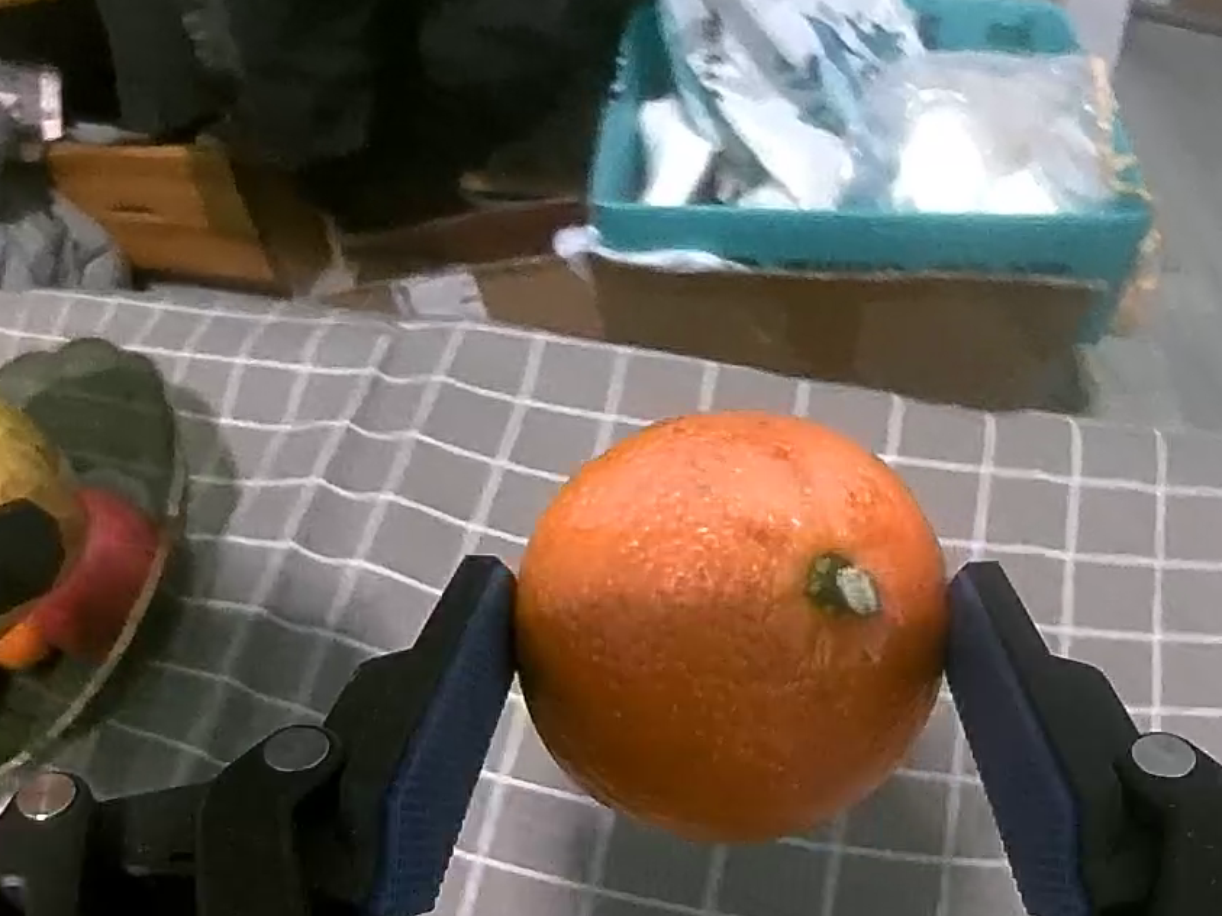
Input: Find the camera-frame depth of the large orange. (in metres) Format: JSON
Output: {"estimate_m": 0.099}
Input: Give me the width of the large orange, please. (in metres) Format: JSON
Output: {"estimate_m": 0.053}
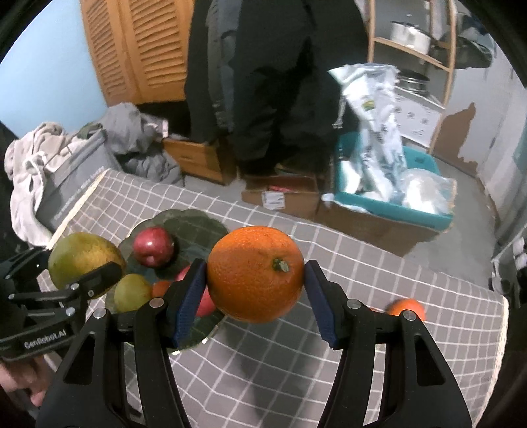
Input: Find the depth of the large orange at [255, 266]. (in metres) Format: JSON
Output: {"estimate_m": 0.098}
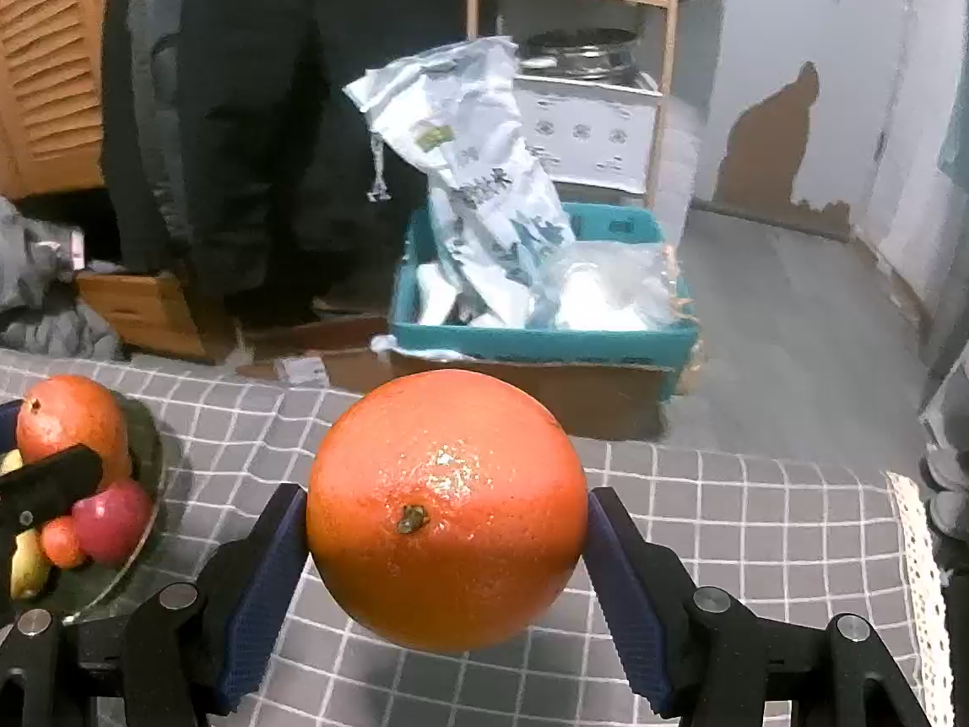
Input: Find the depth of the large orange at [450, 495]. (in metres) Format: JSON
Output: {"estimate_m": 0.096}
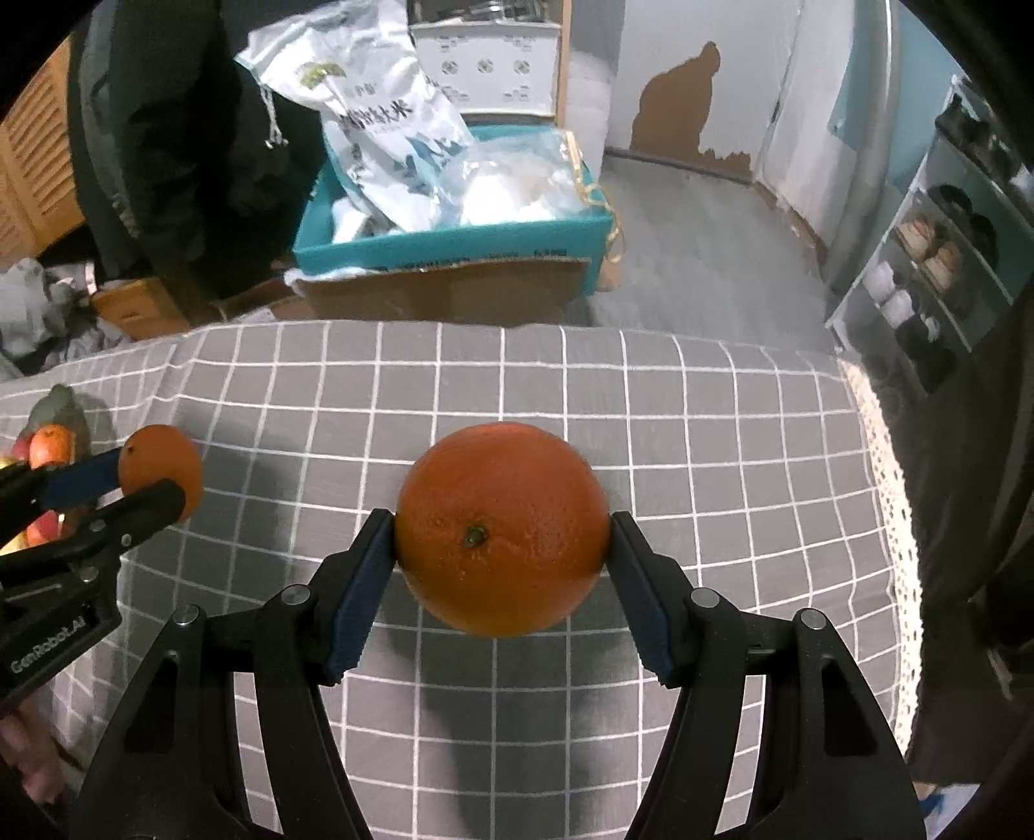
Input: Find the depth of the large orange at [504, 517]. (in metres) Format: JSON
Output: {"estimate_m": 0.095}
